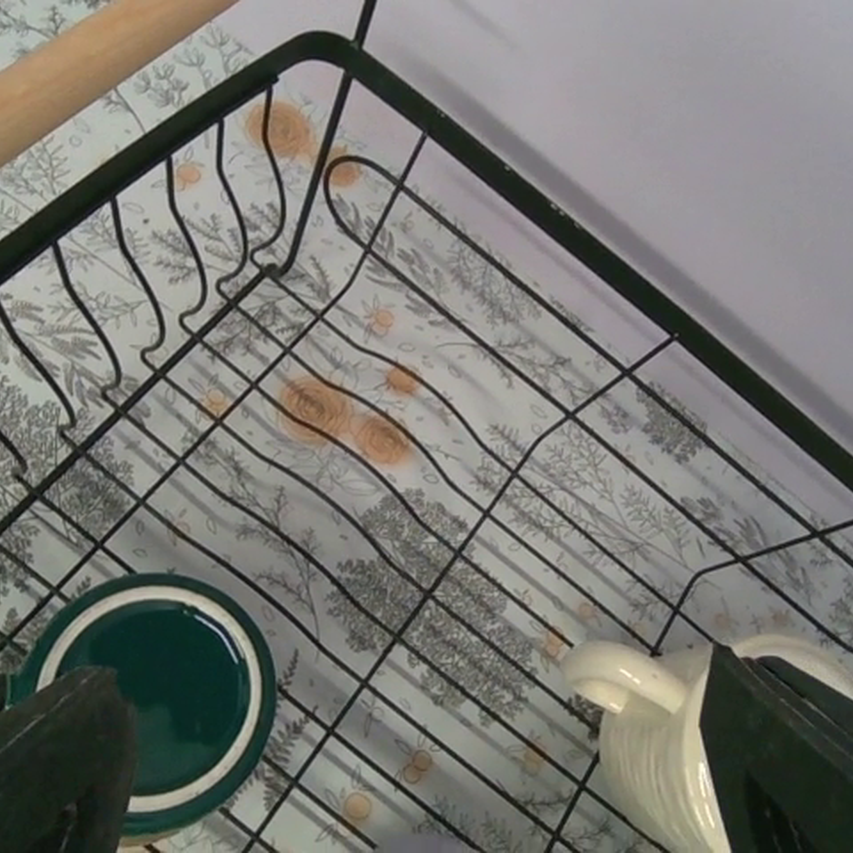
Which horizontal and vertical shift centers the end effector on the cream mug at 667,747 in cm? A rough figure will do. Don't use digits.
right: ten centimetres, then down: nineteen centimetres
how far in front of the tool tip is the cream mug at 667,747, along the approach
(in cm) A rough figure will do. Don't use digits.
seventeen centimetres
